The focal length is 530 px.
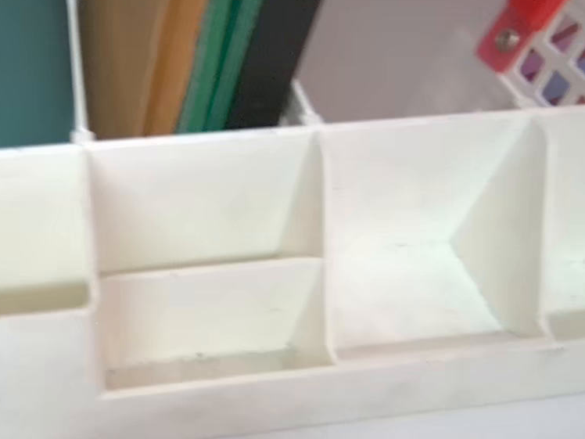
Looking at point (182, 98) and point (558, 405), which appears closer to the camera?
point (182, 98)

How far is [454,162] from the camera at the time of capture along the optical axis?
229 mm

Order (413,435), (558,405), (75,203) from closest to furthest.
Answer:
(75,203)
(413,435)
(558,405)

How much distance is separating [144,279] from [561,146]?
16.7 cm

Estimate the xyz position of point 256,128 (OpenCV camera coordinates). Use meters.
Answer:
(-0.015, -0.031, 0.200)

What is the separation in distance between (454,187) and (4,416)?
194 millimetres

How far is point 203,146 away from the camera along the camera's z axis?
181 mm

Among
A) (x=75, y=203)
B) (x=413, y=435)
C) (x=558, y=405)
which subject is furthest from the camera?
(x=558, y=405)

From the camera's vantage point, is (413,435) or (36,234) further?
(413,435)

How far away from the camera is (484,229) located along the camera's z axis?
0.828 feet

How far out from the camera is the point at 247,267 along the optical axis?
0.604 ft

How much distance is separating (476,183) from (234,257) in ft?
0.33

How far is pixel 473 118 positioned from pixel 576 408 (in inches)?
4.99

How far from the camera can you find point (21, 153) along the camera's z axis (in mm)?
159

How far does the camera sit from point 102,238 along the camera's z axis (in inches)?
7.50

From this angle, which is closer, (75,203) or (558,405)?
(75,203)

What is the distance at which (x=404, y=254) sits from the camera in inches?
10.46

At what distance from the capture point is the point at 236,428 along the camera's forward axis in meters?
0.20

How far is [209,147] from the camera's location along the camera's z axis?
0.18 meters

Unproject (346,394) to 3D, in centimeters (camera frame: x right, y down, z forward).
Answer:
(1.8, 6.1, 20.4)

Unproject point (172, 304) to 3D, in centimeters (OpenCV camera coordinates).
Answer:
(-4.4, 2.9, 18.5)

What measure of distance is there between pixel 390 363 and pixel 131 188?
108mm

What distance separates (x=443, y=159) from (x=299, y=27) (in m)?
0.08
